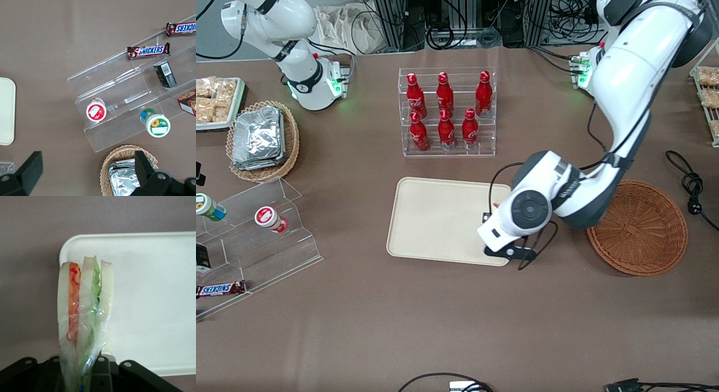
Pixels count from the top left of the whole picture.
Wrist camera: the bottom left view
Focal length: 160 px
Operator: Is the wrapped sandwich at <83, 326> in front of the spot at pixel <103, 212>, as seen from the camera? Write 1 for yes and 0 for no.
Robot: 1
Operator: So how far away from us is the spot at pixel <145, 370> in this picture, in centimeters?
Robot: 10.2 centimeters
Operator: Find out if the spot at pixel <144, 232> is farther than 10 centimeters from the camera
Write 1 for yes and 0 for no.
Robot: 1
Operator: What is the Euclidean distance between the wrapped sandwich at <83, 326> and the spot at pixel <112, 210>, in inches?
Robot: 6.8 inches
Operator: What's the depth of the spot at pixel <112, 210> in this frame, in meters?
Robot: 0.216 meters
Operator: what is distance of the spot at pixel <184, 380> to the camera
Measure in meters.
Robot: 0.342 meters
